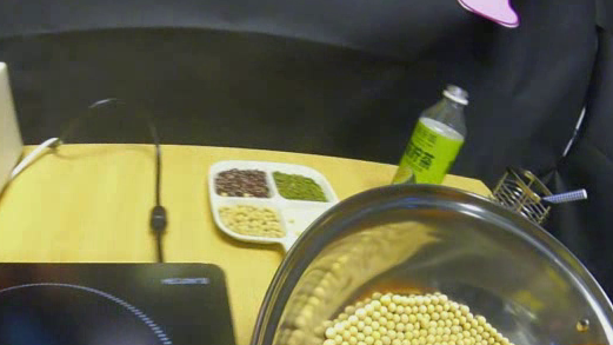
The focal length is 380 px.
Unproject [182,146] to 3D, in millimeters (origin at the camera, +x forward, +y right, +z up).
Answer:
(519, -172, 46)

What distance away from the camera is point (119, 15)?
18.01 inches

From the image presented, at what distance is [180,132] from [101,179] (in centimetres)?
20.1

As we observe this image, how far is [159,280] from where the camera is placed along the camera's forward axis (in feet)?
0.794

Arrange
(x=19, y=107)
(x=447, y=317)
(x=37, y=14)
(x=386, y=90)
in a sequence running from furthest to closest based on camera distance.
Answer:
(x=386, y=90) > (x=19, y=107) > (x=37, y=14) > (x=447, y=317)

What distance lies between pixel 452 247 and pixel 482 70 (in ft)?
2.010

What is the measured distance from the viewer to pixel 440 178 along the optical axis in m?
0.451

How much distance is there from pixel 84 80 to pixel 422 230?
510mm

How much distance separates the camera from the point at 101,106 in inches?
20.16

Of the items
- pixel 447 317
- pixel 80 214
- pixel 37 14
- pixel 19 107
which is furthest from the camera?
pixel 19 107

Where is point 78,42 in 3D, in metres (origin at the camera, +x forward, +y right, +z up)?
(0.451, -0.304, 0.239)

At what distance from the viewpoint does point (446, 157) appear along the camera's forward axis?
0.434 metres

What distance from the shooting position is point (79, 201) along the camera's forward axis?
0.358 meters

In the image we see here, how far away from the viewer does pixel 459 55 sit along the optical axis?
2.231ft

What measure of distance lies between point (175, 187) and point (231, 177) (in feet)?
0.226

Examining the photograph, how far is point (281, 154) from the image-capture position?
0.560 m

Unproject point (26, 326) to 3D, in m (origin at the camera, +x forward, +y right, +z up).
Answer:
(0.170, -0.176, -0.104)

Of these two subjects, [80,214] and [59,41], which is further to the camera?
[59,41]

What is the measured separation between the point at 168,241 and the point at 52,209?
14.3 cm

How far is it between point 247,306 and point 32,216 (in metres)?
0.254

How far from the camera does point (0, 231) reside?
0.929ft

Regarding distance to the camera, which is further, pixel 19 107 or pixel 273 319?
pixel 19 107

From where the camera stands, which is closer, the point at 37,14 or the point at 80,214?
the point at 80,214
